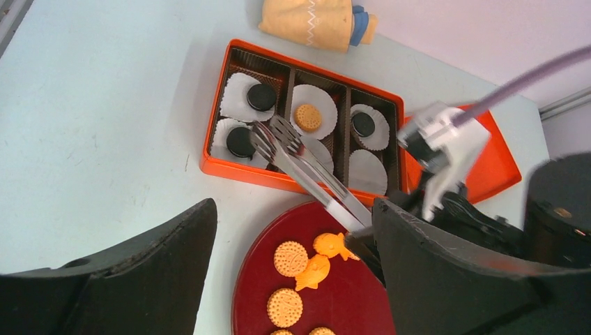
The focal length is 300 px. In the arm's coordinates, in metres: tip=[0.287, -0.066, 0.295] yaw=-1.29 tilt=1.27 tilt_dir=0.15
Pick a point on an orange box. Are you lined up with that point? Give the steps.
Orange box: pixel (209, 143)
Where the gripper would land if lowered straight down: (216, 253)
Offset right in the image ≈ -0.027 m
Offset up in the image ≈ 0.134 m
Image right, in the arm's axes = (cos(yaw), sin(yaw)) = (cos(-1.29), sin(-1.29)) = (0.277, -0.961)
Image up, in the arm's axes = (-sin(yaw), cos(yaw)) = (0.961, 0.277)
Move = offset right * image right + offset up * image up = -0.027 * (0.277, -0.961) + 0.134 * (0.961, 0.277) = (0.121, 0.063) m
New position = tip + move = (0.287, -0.066) + (0.121, 0.063) = (0.408, -0.003) m
Distance to move = sqrt(0.121^2 + 0.063^2) = 0.136 m
Lined up (within 0.02 m)? 0.136 >= 0.02, so no
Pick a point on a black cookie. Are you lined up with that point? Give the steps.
Black cookie: pixel (240, 142)
Where the gripper would land if lowered straight down: (216, 253)
Offset right in the image ≈ 0.019 m
Offset up in the image ≈ 0.158 m
Image right, in the arm's axes = (cos(yaw), sin(yaw)) = (cos(-1.29), sin(-1.29)) = (0.277, -0.961)
Image up, in the arm's axes = (-sin(yaw), cos(yaw)) = (0.961, 0.277)
Move = offset right * image right + offset up * image up = 0.019 * (0.277, -0.961) + 0.158 * (0.961, 0.277) = (0.157, 0.026) m
New position = tip + move = (0.287, -0.066) + (0.157, 0.026) = (0.444, -0.040) m
Distance to move = sqrt(0.157^2 + 0.026^2) = 0.159 m
Lined up (within 0.02 m)? 0.159 >= 0.02, so no
